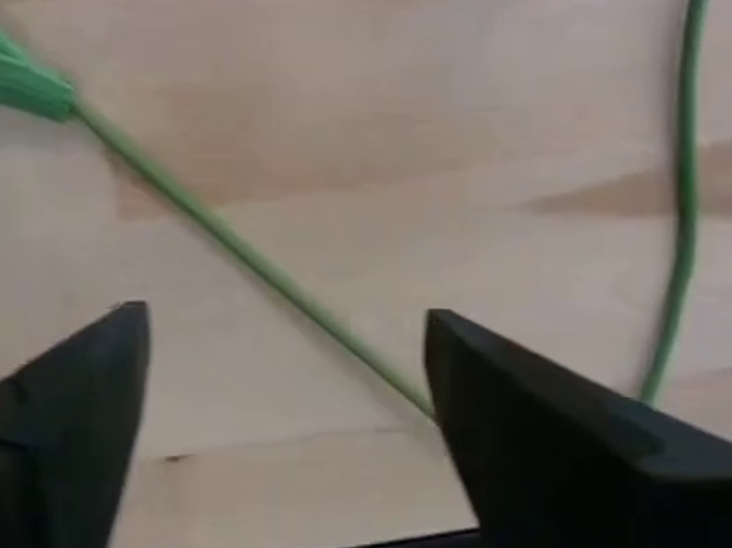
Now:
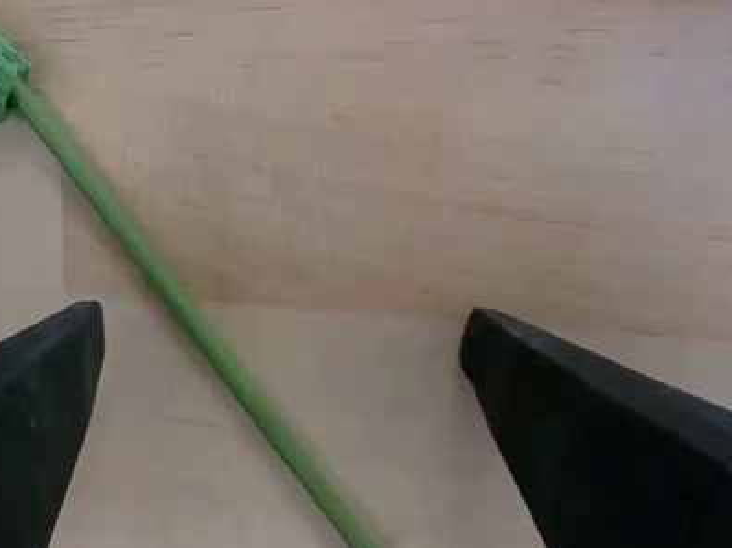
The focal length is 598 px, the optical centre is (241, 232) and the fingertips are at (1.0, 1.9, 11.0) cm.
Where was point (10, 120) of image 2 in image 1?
[70, 120]
